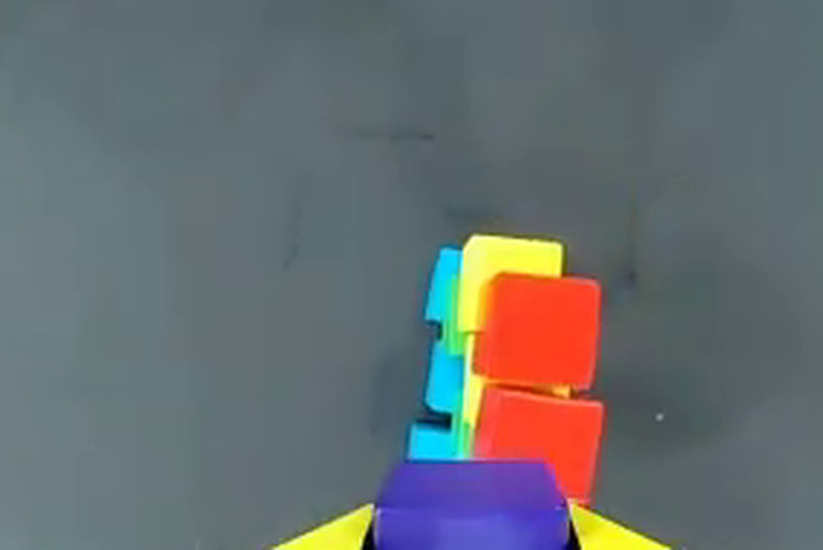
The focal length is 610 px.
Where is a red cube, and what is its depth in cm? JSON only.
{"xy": [542, 321], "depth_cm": 16.5}
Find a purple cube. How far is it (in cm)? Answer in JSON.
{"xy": [470, 537], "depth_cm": 8.3}
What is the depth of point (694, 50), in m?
0.314
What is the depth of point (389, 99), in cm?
28.5
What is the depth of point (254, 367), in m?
0.262
